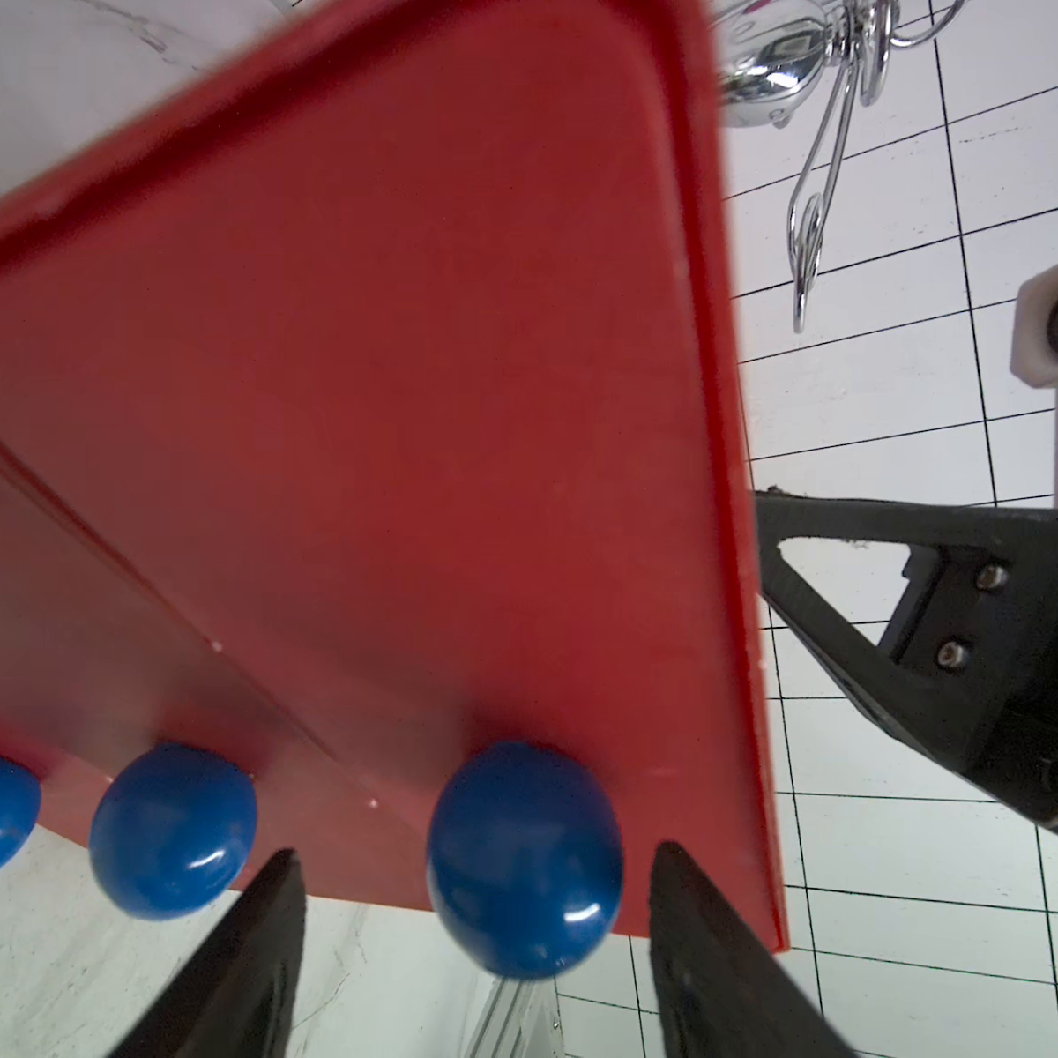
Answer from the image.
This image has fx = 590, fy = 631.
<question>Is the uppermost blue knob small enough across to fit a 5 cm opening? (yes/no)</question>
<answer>Yes</answer>
